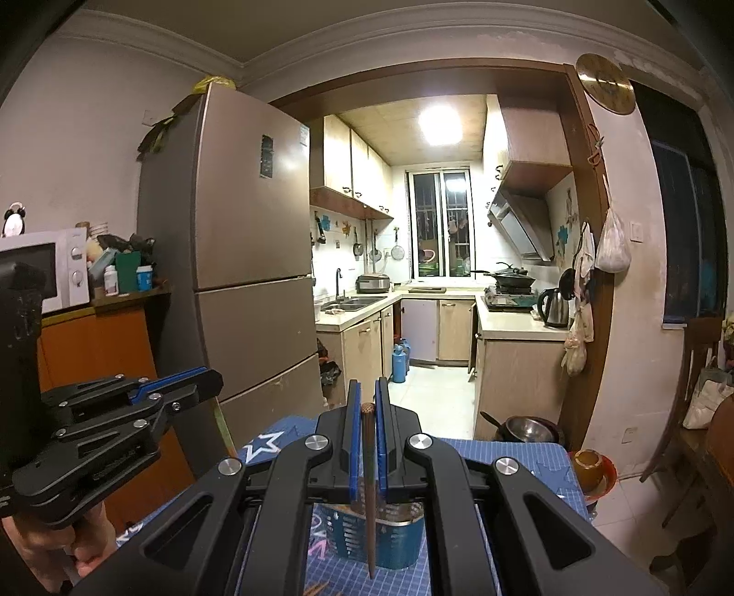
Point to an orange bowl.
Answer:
(590,466)

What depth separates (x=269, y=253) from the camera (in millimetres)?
946

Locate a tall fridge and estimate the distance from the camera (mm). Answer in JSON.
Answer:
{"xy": [248, 257], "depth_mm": 856}

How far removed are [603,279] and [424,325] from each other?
6.891 ft

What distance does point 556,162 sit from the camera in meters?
1.054

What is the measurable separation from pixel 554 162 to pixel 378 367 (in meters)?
1.932

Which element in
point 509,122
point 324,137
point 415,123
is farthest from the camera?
point 415,123

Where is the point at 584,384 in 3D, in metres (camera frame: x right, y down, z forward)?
(1.040, 0.346, 1.017)

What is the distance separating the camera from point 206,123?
61.6 centimetres

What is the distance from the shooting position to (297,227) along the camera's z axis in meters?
1.081

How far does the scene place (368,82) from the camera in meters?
1.055

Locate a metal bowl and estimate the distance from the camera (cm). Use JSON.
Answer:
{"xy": [528, 429], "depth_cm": 124.2}

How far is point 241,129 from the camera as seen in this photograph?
0.741m

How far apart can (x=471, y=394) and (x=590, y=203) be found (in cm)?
182.5

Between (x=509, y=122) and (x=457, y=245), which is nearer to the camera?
(x=509, y=122)

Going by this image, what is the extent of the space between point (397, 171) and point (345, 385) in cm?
264.5

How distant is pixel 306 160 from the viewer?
108.4 cm

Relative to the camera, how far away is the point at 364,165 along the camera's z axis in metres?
2.304

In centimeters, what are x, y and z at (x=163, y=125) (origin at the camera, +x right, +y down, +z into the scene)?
(-80.0, -73.7, 71.3)

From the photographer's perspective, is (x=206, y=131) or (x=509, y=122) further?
(x=509, y=122)
